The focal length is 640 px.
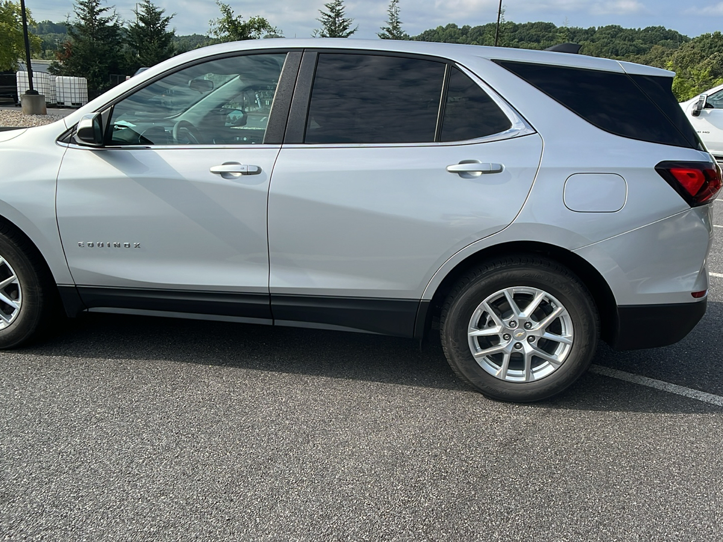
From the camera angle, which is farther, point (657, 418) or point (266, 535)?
point (657, 418)

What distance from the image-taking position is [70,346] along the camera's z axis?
3.75m

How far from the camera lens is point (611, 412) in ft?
10.9

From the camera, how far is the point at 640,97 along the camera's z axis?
3266 mm

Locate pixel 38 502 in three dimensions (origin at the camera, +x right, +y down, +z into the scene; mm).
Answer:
(-1216, 872, 2341)

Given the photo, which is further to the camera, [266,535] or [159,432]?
[159,432]

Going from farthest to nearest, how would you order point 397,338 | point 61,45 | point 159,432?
point 61,45
point 397,338
point 159,432

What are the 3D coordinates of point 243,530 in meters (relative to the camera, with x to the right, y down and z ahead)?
(-0.43, 0.93, 2.27)

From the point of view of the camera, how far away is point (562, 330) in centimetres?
326

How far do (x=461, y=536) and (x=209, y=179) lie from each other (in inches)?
79.8

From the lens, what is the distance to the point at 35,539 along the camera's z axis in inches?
84.7

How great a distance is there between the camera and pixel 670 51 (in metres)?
65.9

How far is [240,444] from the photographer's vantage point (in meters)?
2.81

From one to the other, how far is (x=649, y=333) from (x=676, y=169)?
805 mm

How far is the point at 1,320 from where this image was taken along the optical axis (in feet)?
11.9

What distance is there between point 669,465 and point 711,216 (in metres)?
1.27

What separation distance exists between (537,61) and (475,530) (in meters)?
2.26

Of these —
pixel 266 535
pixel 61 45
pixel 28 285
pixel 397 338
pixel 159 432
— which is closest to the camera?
pixel 266 535

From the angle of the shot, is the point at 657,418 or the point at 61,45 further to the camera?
the point at 61,45

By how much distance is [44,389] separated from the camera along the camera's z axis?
10.5ft

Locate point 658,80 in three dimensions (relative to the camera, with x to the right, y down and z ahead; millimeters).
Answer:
(1504, -966, 3341)

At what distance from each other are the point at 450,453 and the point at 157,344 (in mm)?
1970

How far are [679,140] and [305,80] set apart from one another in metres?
1.88
